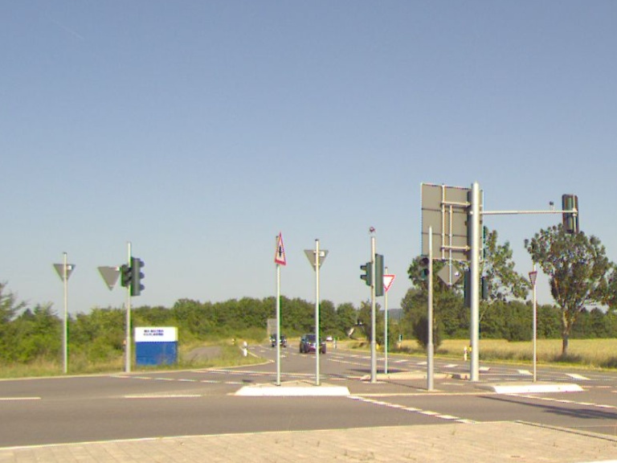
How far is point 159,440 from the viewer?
8.65 meters

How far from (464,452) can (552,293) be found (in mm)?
54321

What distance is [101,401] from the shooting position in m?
13.7

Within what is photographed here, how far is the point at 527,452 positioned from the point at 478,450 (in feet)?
1.63

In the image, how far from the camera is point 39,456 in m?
7.42

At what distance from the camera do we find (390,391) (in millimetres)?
17433

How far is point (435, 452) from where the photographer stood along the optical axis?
7.66 m

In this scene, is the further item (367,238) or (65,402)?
(367,238)

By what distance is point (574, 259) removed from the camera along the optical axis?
183 feet

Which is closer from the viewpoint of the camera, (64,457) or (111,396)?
(64,457)

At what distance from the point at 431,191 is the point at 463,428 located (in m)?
16.1

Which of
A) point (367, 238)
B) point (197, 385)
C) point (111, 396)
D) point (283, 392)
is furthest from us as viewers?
point (367, 238)

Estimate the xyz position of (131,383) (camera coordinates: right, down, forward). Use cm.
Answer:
(-377, 319, 1796)

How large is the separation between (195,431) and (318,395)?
6.48 m

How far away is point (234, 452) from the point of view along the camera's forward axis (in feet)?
25.8

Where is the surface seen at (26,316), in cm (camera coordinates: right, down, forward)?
(-1428, 434, 4405)

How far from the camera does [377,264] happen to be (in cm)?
2281

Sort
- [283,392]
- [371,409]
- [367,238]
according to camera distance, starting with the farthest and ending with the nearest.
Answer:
[367,238] → [283,392] → [371,409]

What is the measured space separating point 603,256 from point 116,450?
172ft

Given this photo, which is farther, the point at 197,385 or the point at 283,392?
the point at 197,385

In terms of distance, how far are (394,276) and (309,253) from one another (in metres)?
6.80

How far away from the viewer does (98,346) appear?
4544 cm

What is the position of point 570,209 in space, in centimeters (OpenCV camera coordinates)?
(904, -81, 2650)
